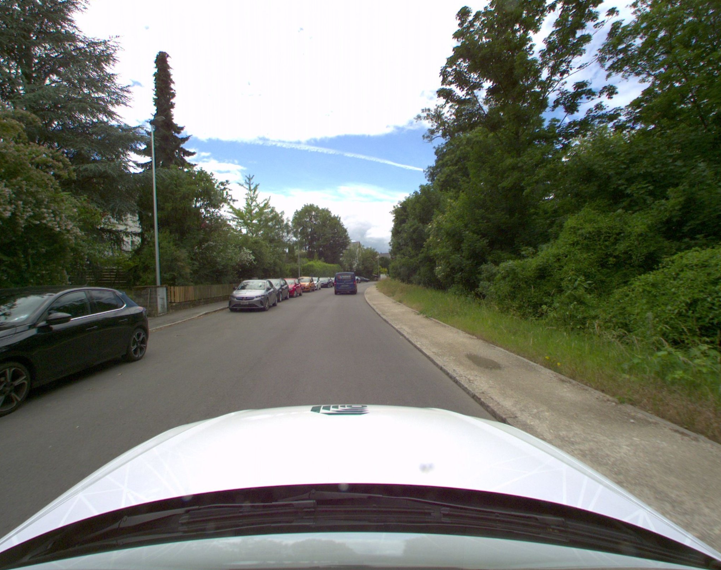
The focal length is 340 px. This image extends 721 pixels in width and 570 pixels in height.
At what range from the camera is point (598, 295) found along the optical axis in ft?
33.9

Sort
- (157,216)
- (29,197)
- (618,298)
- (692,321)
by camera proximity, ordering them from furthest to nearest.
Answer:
(157,216)
(618,298)
(29,197)
(692,321)

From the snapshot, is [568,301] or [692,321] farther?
[568,301]

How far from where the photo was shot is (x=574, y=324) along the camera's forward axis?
28.7 ft

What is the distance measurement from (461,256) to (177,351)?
1261 cm

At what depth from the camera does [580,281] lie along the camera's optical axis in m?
10.5

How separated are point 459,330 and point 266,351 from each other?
498 cm

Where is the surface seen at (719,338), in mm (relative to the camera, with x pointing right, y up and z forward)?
(5050, -737, 5341)

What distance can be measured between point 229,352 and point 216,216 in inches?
585

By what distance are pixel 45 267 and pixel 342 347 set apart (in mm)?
7413

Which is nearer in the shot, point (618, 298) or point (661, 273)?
point (661, 273)

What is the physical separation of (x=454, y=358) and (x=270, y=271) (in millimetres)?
30051

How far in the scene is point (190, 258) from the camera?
17.9m

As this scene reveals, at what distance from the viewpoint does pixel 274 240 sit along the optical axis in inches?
1449

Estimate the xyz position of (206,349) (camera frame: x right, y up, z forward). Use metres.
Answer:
(-3.36, -1.37, 7.22)

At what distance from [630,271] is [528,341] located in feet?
19.9

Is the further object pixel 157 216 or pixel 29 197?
pixel 157 216

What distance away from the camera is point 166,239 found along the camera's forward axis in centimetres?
1672

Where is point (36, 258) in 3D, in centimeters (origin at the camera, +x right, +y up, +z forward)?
(-761, 61, 746)

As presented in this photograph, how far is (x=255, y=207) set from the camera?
138 ft

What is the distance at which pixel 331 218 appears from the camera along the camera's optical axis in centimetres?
7510

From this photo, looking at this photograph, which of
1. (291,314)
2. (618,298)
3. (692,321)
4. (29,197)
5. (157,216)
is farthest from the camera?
(157,216)

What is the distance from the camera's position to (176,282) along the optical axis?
50.5 ft
